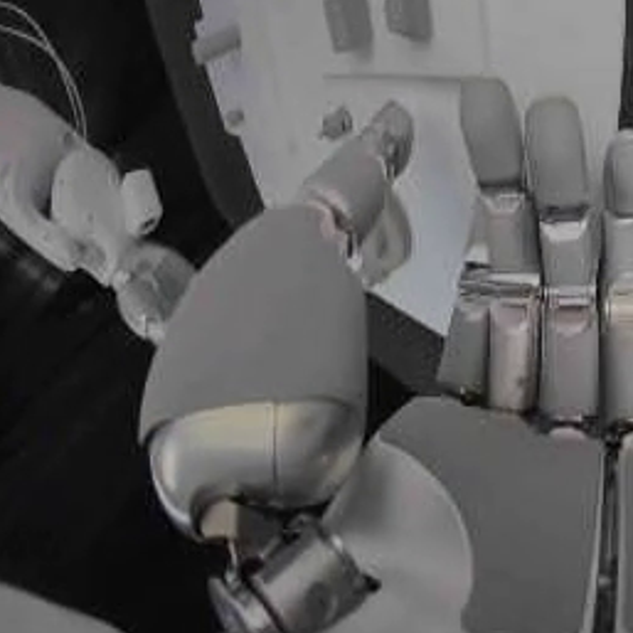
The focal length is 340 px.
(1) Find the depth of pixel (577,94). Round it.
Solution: I'd estimate 3 inches.
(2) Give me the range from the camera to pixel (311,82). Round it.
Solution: Approximately 8 inches.
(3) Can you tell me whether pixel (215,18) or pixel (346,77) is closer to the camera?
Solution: Pixel (346,77), by the look of it.
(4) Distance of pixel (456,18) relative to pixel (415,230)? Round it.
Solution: Estimated: 5 inches.
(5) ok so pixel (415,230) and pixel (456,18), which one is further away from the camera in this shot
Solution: I think pixel (415,230).
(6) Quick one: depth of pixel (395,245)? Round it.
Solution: 8 inches.
